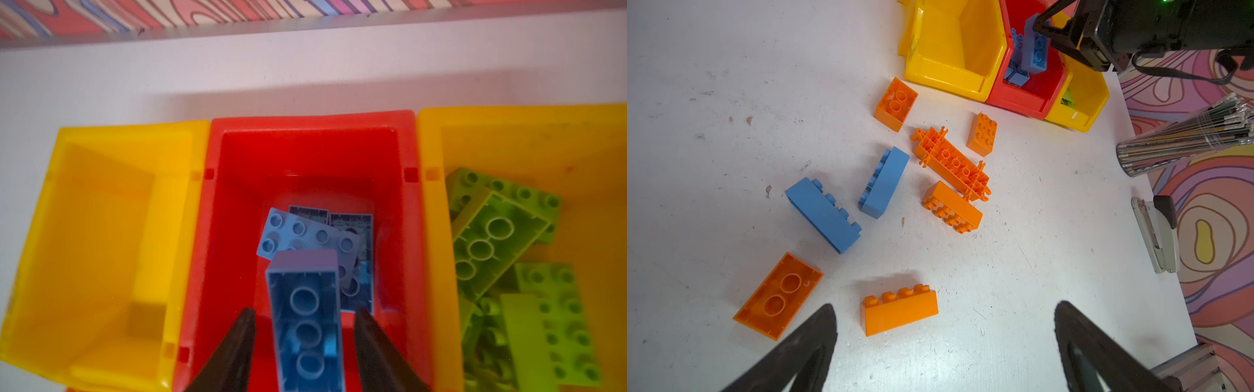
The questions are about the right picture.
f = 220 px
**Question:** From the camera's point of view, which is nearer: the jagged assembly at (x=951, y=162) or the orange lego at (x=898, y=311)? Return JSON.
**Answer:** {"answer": "orange lego"}

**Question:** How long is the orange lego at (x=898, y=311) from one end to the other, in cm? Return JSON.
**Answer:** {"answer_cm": 6.6}

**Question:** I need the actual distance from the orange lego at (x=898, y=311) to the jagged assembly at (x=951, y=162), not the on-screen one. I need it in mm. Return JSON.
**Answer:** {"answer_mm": 156}

